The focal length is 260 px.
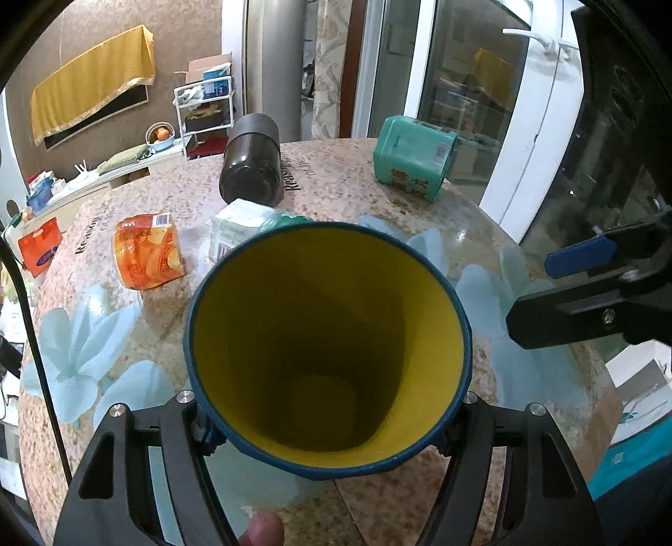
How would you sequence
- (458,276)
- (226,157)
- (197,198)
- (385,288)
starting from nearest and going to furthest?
(385,288), (458,276), (226,157), (197,198)

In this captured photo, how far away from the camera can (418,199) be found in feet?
1.068

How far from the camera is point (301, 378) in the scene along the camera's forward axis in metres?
0.155

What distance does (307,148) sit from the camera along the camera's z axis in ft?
1.363

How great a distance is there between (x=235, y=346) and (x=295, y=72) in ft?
5.263

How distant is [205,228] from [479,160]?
2.532m

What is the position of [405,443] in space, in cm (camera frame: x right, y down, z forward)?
(1.8, 3.9, 5.0)

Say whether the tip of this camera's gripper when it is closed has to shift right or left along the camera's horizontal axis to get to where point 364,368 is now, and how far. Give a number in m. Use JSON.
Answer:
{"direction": "right", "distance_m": 0.019}

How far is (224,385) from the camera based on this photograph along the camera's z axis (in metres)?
0.067

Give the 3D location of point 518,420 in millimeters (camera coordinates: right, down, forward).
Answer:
(65, 49, 61)

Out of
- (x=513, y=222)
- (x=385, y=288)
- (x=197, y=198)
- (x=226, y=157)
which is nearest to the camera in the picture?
(x=385, y=288)

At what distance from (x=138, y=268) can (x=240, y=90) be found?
4.834 ft

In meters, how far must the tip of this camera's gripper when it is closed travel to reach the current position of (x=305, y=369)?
0.035

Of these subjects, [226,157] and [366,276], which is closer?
[366,276]

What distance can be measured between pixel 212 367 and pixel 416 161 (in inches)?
11.78

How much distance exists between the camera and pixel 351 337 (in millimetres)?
125

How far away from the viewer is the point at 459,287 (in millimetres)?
226

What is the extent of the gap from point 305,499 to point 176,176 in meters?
0.445

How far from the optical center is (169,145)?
1.240m

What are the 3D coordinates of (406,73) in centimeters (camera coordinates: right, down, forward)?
(44.0, -120.2, 110.1)

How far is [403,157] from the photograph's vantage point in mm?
279

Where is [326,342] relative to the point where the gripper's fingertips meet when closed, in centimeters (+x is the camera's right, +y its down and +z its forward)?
(-0.2, -0.2, 0.1)

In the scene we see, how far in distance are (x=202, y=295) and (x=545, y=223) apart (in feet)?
3.099

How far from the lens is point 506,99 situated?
141.8 cm

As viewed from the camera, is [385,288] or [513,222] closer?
[385,288]

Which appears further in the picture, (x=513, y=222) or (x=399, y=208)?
(x=513, y=222)

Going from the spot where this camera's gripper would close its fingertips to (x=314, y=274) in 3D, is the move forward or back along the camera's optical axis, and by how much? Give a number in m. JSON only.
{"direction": "back", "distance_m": 0.032}
